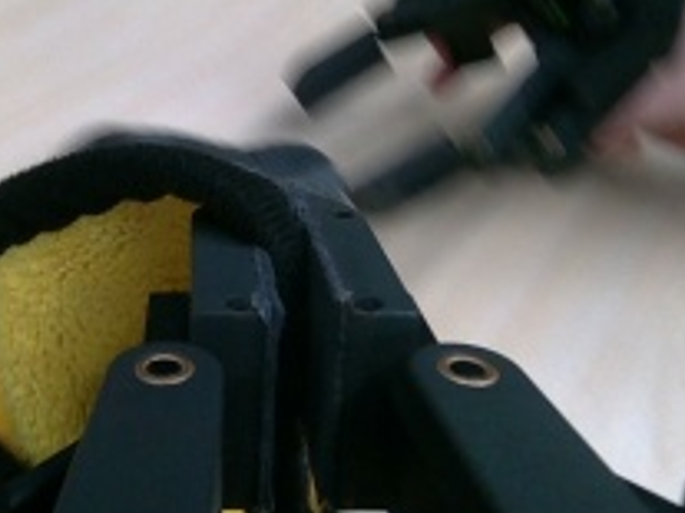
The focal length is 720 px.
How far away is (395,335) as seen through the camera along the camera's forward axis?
8.0 cm

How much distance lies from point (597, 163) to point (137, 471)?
1.141 ft

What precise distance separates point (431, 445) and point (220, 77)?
29.9 centimetres

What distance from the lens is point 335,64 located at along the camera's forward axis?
0.955 feet

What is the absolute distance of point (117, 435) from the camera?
6.0cm

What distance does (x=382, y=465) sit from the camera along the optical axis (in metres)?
0.083

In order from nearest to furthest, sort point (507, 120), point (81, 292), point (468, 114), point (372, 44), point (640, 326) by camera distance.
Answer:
point (81, 292), point (507, 120), point (372, 44), point (640, 326), point (468, 114)

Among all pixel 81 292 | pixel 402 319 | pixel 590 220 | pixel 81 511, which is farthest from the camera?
pixel 590 220

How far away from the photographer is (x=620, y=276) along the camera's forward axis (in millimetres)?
328

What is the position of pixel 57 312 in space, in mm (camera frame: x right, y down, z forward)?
(-49, 10, 118)

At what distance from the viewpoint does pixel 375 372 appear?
0.080 meters

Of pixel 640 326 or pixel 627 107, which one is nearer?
pixel 627 107

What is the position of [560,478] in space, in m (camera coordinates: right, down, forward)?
(0.017, 0.017, 0.062)

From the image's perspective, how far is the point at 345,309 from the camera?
79 mm

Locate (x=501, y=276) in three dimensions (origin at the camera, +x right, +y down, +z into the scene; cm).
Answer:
(6.2, 0.7, 31.1)

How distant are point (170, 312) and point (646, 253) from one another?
0.294 metres

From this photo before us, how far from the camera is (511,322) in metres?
0.297

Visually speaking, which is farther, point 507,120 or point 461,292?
point 461,292

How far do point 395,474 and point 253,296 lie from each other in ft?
0.082

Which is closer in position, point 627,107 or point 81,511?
point 81,511

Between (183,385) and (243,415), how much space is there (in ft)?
0.045

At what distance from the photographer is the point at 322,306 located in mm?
86
